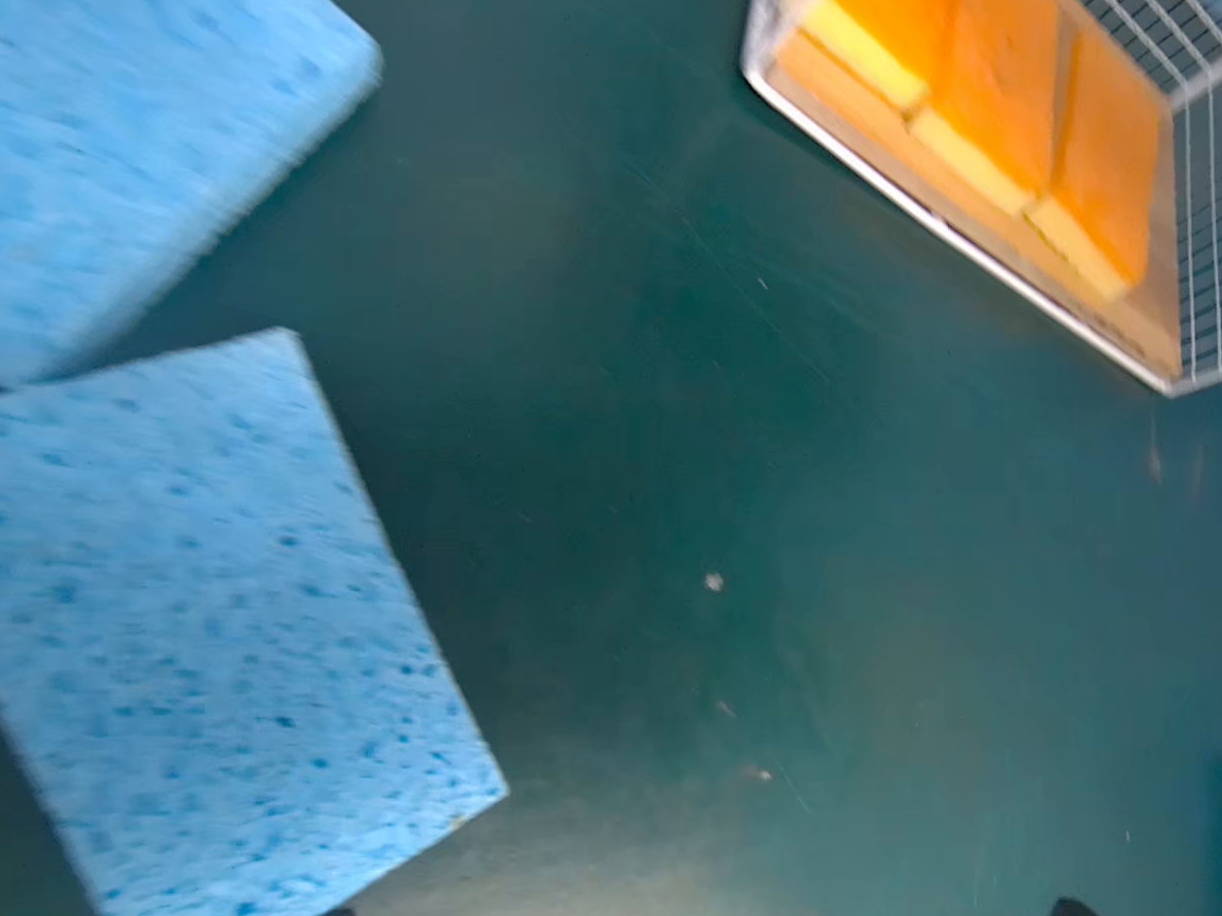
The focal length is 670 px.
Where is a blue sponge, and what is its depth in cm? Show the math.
Location: (173, 632)
Opposite edges: (63, 381), (345, 899)
Size in the image = sqrt((345 - 63)^2 + (899 - 381)^2) = 590 px
Actual size ≈ 11.8 cm
Depth = focal length * actual size / size in the image = 670 * 11.8 / 590 = 13.4 cm
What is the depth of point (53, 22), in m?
0.145
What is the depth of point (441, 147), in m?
0.196
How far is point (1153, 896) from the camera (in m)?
0.311
